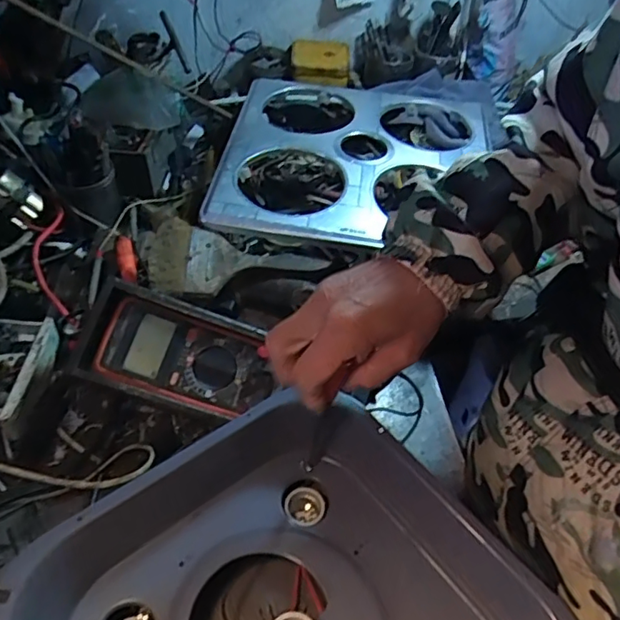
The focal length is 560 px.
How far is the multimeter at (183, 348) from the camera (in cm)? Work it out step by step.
Opposite edges: (83, 321), (275, 388)
Actual size ≈ 20.7 cm
Size in the image = √((275 − 83)² + (388 − 321)²) = 203 px
Depth = focal length × actual size ÷ size in the image = 560 × 20.7 ÷ 203 = 57.1 cm
